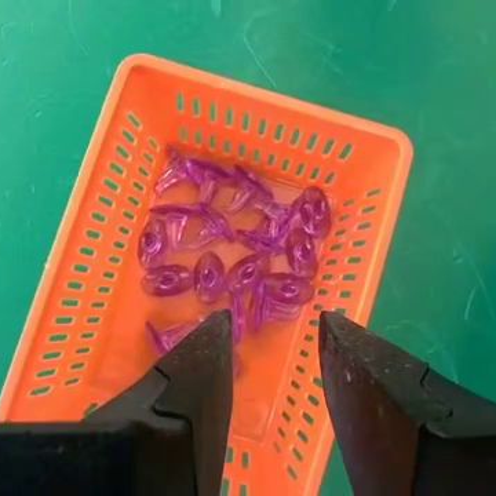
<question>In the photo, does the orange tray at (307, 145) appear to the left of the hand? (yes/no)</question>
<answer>no</answer>
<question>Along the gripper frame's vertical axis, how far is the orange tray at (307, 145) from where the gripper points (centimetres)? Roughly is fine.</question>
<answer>up 3</answer>
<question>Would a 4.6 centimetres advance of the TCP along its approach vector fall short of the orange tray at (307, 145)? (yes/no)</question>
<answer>yes</answer>
